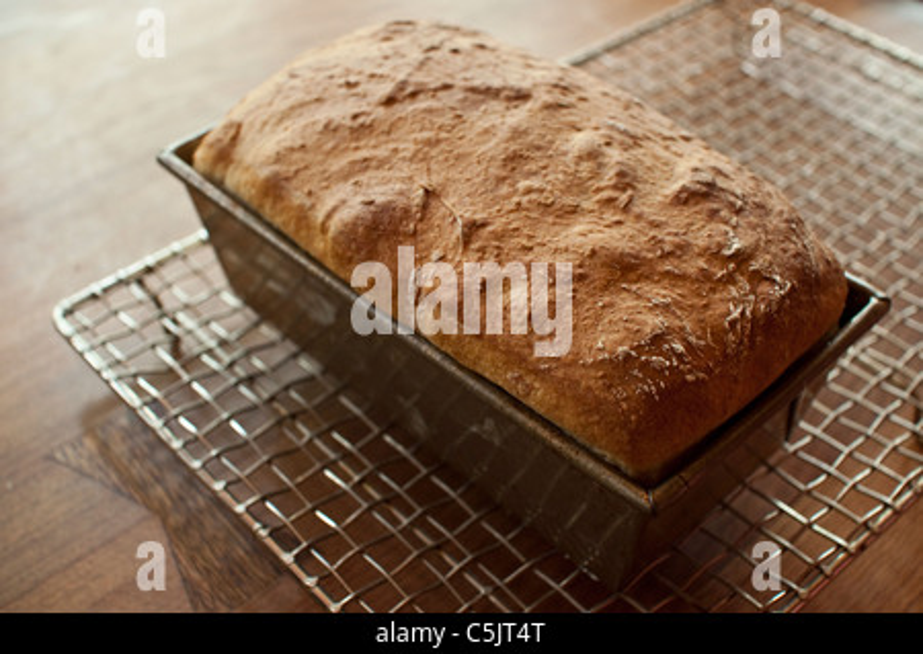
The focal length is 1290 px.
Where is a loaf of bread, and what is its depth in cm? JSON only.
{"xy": [540, 199], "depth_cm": 42.1}
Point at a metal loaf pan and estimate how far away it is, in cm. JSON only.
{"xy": [497, 417], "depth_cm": 40.7}
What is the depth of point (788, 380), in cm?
40.5
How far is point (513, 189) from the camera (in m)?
0.42
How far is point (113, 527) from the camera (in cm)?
45.7
